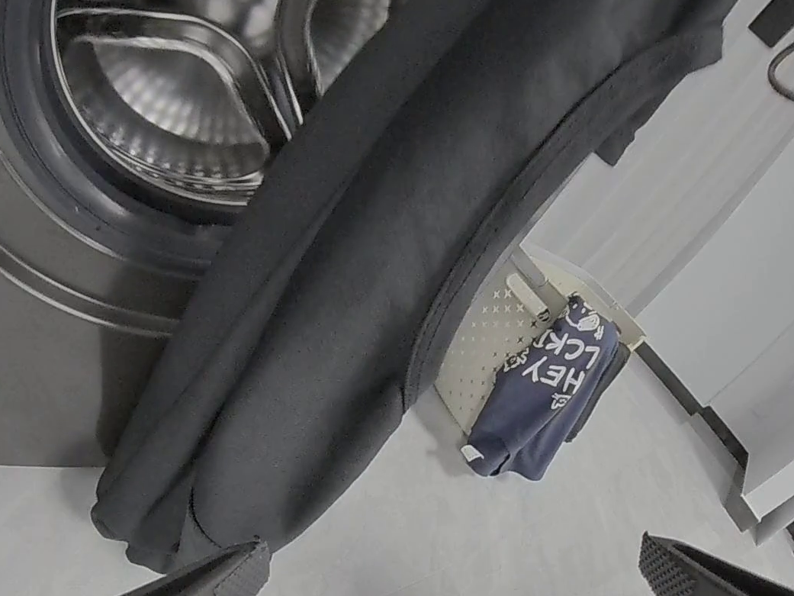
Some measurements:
Camera-to-laundry basket range, in centimetres? Return JSON. Answer: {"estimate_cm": 73.7}
How long is the navy printed shirt please, in centimetres? Return JSON. Answer: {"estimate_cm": 32.9}
How far apart, point to point, are the navy printed shirt and the laundry basket, in centimetres? Return JSON. Answer: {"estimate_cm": 17.9}
